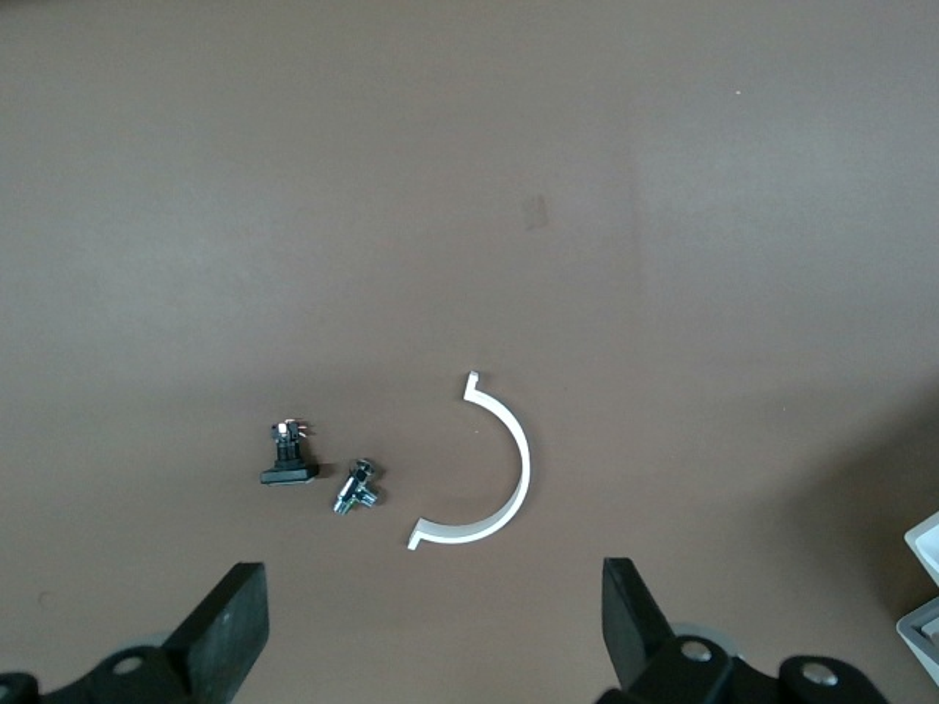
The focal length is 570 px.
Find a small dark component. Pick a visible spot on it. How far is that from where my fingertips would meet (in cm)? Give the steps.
Where the fingertips would meet: at (438, 573), depth: about 16.4 cm
Small dark component: at (288, 470), depth: about 57.9 cm
Forward = object depth - fingertip depth = 57.9 - 16.4 = 41.5 cm
Right of the fingertips: about -17.9 cm
Down from the fingertips: about 5.2 cm
Total distance = sqrt(forward^2 + right^2 + down^2) = sqrt(41.5^2 + (-17.9)^2 + 5.2^2) = 45.5 cm
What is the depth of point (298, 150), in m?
0.55
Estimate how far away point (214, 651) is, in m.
0.12
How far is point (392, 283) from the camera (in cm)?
56.3
